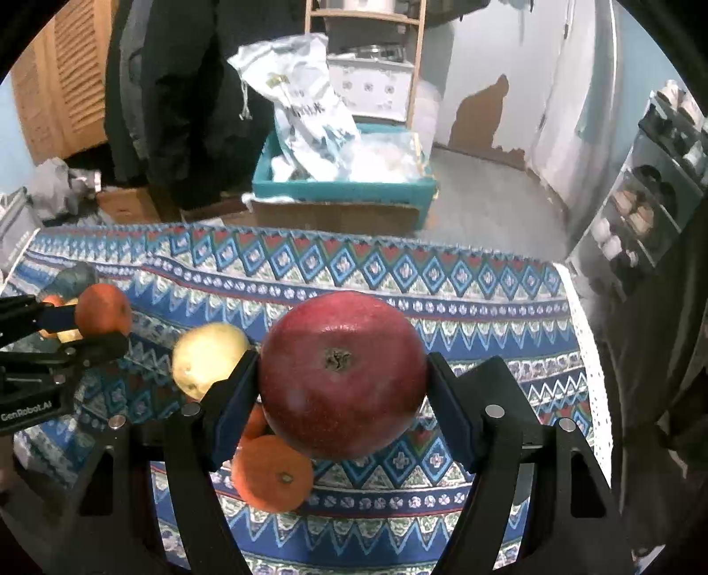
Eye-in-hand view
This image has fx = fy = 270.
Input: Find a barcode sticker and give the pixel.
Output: not in the image
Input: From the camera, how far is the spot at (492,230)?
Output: 1001 mm
